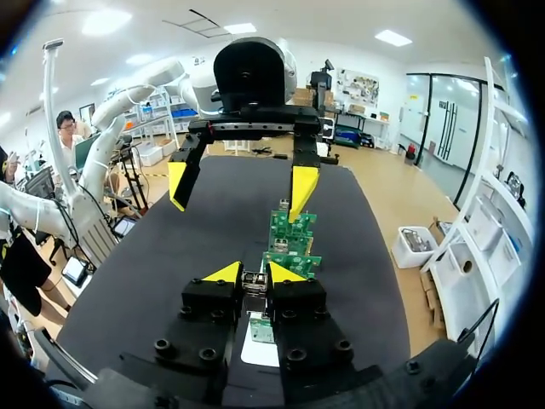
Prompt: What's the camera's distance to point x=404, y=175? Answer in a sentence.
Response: Point x=404, y=175 sits about 2.44 m away.

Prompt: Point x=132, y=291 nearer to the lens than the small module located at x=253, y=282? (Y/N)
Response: N.

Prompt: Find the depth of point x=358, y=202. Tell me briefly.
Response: Roughly 0.51 m.

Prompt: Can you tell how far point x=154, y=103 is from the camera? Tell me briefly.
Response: Estimated at 4.00 m.

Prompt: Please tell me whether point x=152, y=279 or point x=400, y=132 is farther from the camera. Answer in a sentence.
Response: Point x=400, y=132 lies farther out.

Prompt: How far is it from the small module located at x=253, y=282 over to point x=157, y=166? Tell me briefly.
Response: Roughly 3.08 m in a straight line.

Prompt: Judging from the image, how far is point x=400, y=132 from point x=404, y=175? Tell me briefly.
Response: ~1.73 m

